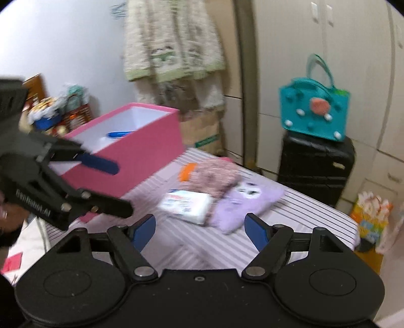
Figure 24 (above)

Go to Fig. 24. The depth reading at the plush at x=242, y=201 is 26.3 cm.
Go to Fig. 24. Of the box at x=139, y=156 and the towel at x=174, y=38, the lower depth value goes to the box.
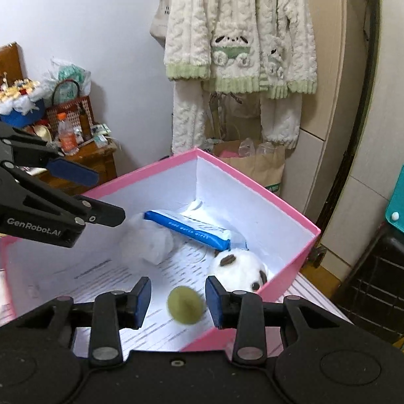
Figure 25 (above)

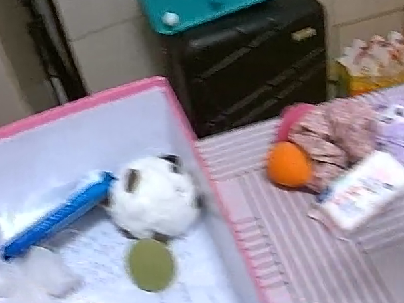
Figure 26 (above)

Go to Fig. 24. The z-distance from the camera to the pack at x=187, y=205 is 27.1 cm.
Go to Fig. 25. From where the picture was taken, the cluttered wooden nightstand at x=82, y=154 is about 88.3 cm away.
